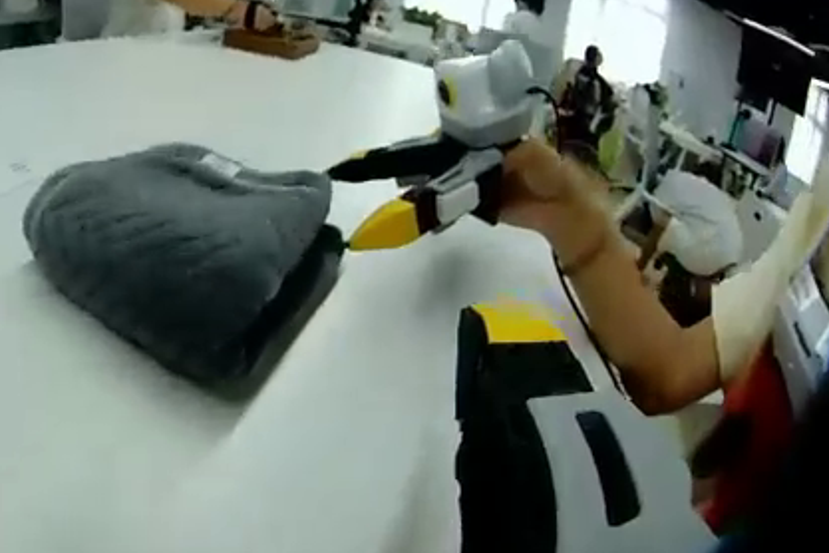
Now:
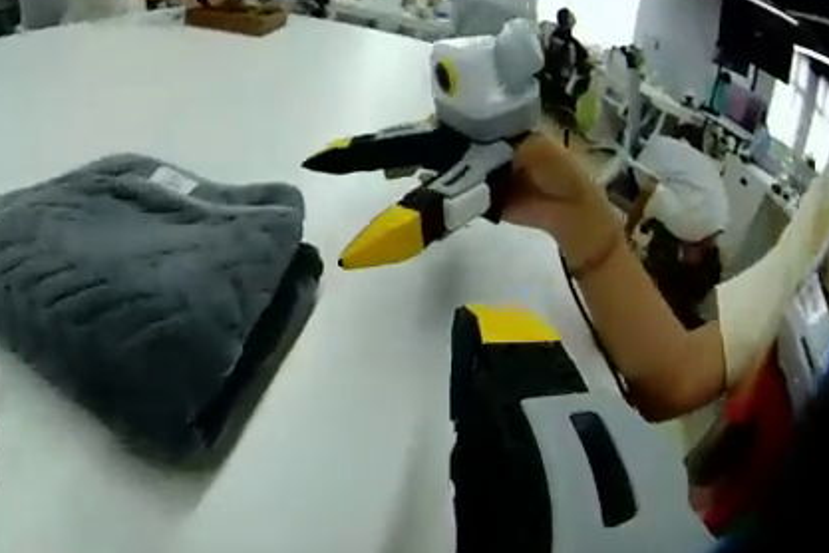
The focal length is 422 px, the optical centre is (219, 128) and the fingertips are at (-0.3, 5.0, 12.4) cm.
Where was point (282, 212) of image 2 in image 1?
[311, 192]
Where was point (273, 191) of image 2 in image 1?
[304, 176]
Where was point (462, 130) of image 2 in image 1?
[461, 139]
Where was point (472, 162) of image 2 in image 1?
[465, 165]
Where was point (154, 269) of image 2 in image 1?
[207, 223]
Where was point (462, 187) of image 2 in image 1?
[453, 185]
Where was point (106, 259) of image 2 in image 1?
[167, 214]
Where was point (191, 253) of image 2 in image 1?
[236, 217]
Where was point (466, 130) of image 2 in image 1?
[464, 139]
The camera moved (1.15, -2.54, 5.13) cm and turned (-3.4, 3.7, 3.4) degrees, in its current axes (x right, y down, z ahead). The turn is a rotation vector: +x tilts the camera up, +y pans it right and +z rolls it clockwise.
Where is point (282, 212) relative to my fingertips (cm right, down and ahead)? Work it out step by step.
Same point in image 1: (311, 192)
Lens distortion: small
With the camera's turn undone = (311, 192) rotated by (3.4, -3.7, -3.4) degrees = (285, 161)
Parallax in y = 161 − 212 = -51 px
Pixels from centre = 161 − 128 = 33 px
Depth = (focal length × move down − pixels from centre × move ahead) ÷ parallax = (422 × (-2.54) − 33 × 5.13) ÷ (-51) = (-1071.88 − 169.29) ÷ (-51) = -1241.17 ÷ (-51) = 24.3 cm
Right of the camera = (x − centre x) × depth ÷ focal length = (282 − 219) × 24.3 ÷ 422 = 3.6 cm
Down from the camera = (y − centre y) × depth ÷ focal length = (212 − 128) × 24.3 ÷ 422 = 4.8 cm
Offset = (right, down, depth) − fingertips = (3.6, 4.8, 24.3) − (-0.3, 5.0, 12.4) = (3.9, -0.2, 11.9) cm
Is that point where the fingertips would close? no
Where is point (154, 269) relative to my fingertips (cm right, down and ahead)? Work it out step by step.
Same point in image 1: (207, 223)
Lens distortion: too large to triangulate
Depth by eye ≈ 18.8 cm
Right of the camera ≈ -3.0 cm
Down from the camera ≈ 6.6 cm
Offset = (right, down, depth) − fingertips = (-3.0, 6.6, 18.8) − (-0.3, 5.0, 12.4) = (-2.7, 1.6, 6.4) cm
Is that point where the fingertips would close? no
